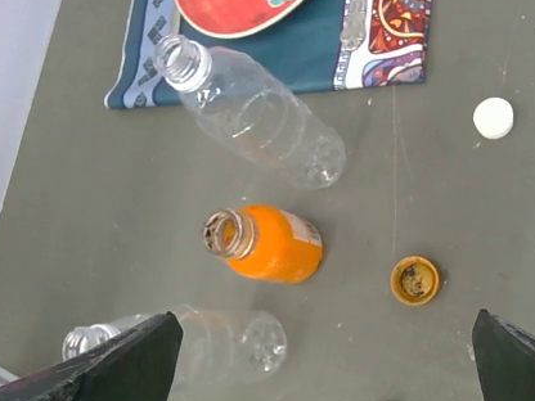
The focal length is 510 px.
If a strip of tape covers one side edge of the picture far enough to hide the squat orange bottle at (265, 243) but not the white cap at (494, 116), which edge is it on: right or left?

left

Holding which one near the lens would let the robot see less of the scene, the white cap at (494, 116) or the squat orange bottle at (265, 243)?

the squat orange bottle

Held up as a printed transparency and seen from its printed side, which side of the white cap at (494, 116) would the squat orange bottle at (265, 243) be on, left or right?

left

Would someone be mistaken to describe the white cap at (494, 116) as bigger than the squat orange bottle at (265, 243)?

yes

